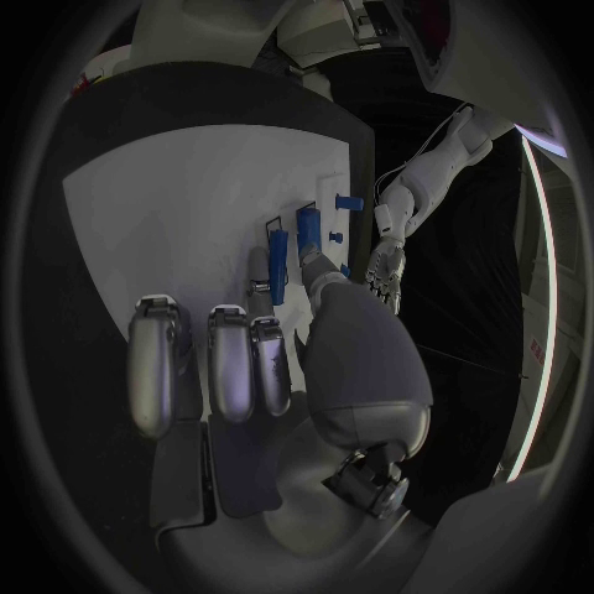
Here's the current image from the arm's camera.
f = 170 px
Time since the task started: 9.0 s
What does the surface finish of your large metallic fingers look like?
They have a smooth, slightly shiny metallic finish.
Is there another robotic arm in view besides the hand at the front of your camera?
Yes, there is.
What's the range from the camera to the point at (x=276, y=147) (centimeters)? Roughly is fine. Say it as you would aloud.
Thirteen centimetres.
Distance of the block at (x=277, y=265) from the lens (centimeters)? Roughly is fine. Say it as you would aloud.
Thirteen centimetres.
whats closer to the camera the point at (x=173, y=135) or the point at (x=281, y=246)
The point at (x=173, y=135).
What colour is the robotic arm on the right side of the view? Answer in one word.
White
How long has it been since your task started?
It has been 9.0 seconds since the task started.
